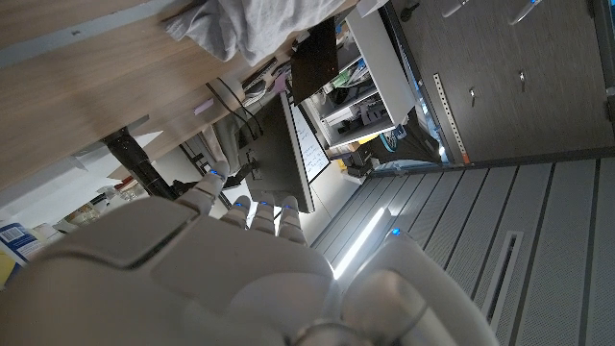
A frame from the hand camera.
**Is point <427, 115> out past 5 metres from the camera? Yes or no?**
No.

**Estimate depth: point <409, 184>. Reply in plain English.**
About 2.48 metres from the camera.

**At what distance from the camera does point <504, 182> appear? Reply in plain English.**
It's about 1.77 metres away.

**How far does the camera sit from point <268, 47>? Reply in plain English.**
Approximately 0.28 metres.

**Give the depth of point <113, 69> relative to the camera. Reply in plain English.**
I'd say 0.25 metres.

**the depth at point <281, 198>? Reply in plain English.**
Somewhere near 0.82 metres.

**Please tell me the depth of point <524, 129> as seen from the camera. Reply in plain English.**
Roughly 1.67 metres from the viewpoint.

